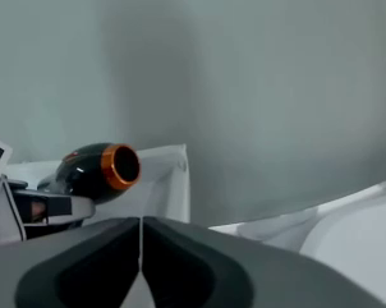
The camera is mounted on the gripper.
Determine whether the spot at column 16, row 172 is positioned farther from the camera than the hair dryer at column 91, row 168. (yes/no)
Yes.
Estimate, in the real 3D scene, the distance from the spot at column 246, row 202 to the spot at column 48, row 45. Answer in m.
0.747
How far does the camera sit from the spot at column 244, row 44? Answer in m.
0.418
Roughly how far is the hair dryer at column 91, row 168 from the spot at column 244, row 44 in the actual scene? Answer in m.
0.429
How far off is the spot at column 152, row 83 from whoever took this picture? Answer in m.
0.444
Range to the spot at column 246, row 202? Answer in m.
0.618
